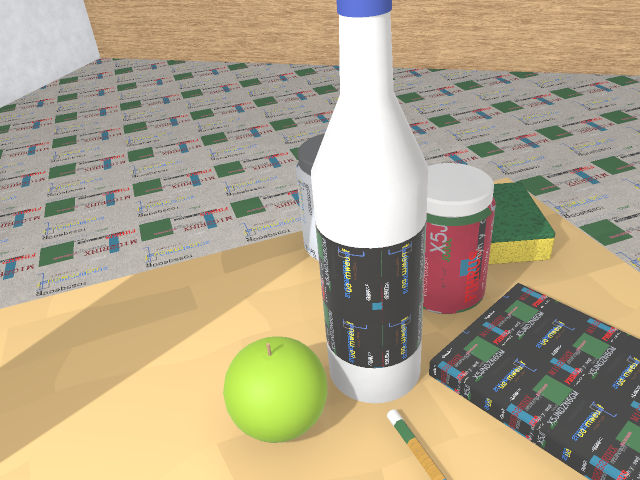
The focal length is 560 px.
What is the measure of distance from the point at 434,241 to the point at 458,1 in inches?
107.63

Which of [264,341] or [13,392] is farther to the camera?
[13,392]

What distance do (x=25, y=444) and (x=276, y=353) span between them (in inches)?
8.46

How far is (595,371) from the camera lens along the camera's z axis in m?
0.43

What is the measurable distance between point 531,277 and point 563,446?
20.3cm

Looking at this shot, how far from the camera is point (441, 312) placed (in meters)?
0.51

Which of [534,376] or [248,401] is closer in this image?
[248,401]

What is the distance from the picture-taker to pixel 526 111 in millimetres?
2509

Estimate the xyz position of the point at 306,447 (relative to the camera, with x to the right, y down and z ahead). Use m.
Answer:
(-0.010, 0.152, 0.411)

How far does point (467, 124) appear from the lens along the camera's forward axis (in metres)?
2.44

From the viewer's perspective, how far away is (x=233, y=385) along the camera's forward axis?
389 mm

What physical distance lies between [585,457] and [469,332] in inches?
5.13

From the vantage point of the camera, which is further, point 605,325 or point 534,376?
point 605,325

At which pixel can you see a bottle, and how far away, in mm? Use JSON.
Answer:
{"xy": [370, 218], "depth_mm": 340}

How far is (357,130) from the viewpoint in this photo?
0.33 meters

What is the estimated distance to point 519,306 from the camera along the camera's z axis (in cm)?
49.2

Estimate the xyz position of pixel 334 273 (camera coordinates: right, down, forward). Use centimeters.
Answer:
(1.0, 2.3, 37.8)

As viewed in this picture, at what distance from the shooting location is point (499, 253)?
1.835ft
